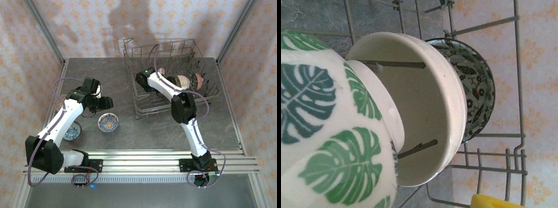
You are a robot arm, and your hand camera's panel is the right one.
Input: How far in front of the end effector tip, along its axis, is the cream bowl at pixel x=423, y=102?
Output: Approximately 2.4 inches.
